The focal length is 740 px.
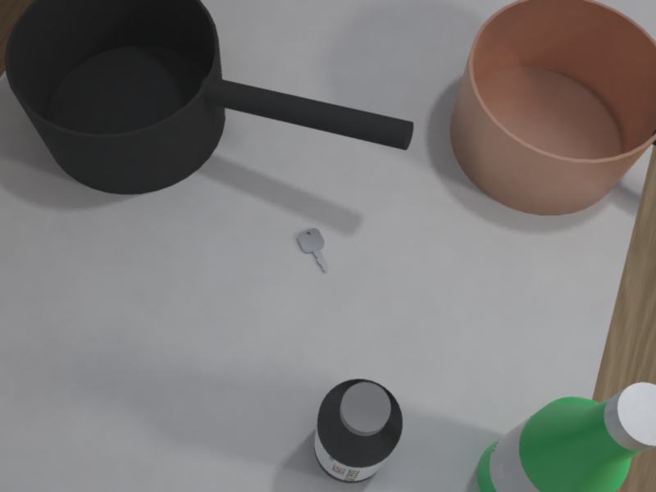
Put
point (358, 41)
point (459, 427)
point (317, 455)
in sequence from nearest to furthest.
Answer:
point (317, 455), point (459, 427), point (358, 41)

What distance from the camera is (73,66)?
695 millimetres

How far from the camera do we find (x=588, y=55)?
0.688 meters

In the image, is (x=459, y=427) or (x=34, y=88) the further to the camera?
(x=34, y=88)

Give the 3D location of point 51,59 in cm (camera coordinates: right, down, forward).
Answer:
(-24.8, -16.7, 66.2)

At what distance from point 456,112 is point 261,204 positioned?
0.191m

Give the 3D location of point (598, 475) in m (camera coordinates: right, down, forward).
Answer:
(0.147, 0.125, 0.403)

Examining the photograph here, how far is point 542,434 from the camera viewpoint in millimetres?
428

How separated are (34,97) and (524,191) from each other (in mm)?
431

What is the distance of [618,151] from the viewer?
68.5cm

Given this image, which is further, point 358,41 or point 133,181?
point 358,41

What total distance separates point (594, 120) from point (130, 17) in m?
0.443

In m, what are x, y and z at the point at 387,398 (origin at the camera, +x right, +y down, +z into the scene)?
(0.036, 0.092, 0.447)

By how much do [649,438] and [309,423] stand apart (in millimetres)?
283

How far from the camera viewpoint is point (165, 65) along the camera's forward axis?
0.704m

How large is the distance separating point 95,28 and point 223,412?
370 millimetres

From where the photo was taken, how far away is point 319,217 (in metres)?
0.647

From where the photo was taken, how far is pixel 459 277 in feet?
2.065

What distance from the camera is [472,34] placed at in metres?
0.741

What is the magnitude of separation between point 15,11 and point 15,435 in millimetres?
496

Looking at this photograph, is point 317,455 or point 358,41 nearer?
point 317,455

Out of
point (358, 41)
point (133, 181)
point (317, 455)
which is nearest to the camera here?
point (317, 455)

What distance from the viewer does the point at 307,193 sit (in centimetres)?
65.7
